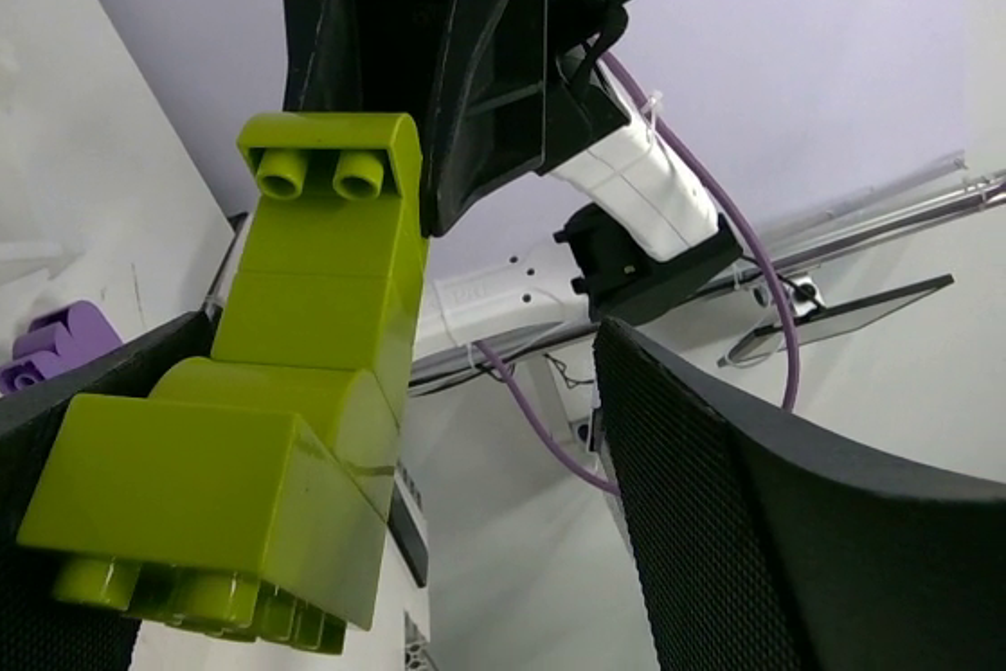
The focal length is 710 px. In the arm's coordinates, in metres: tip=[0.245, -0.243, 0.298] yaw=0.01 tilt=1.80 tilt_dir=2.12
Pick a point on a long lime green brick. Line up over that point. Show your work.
Long lime green brick: pixel (216, 508)
Where the gripper would land: (399, 327)
Gap right in the picture ~ -0.015 m
Gap up in the picture ~ -0.070 m
Picture right, in the arm's axes = (cos(yaw), sin(yaw)) = (cos(0.01), sin(0.01)) = (1.000, 0.010)
Picture up, in the arm's axes = (-sin(yaw), cos(yaw)) = (-0.010, 1.000)
Move = gap right * picture right + gap up * picture up = -0.015 * (1.000, 0.010) + (-0.070) * (-0.010, 1.000) = (-0.014, -0.070) m
New position = tip + move = (0.245, -0.243) + (-0.014, -0.070) = (0.231, -0.313) m
Length of the move = sqrt((-0.014)**2 + (-0.070)**2) = 0.071 m
Lined up already (within 0.02 m)? 0.071 >= 0.02, so no
